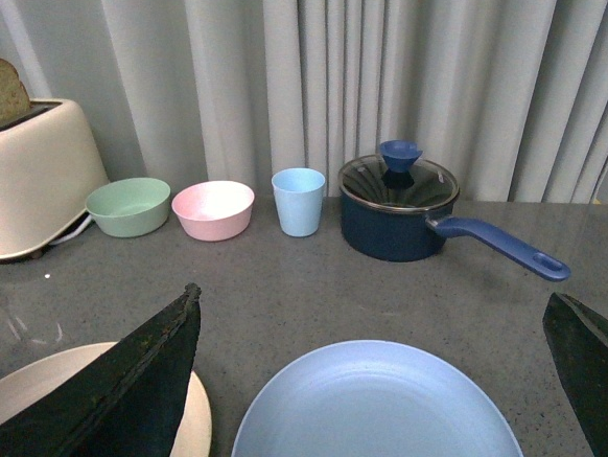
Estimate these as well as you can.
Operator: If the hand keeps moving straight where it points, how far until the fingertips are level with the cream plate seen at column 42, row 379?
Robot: About 167 mm.
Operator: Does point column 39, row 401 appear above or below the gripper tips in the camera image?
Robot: Below.
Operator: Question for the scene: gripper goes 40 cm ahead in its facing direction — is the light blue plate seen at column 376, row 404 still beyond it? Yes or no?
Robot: No.
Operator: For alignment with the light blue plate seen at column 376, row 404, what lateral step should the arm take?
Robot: Right by 29 mm.
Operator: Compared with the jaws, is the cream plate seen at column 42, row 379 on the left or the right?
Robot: Left.
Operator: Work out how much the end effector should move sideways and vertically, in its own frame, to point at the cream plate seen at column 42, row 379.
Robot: Left by 270 mm; down by 244 mm.
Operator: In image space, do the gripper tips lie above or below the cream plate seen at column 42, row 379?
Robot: Above.
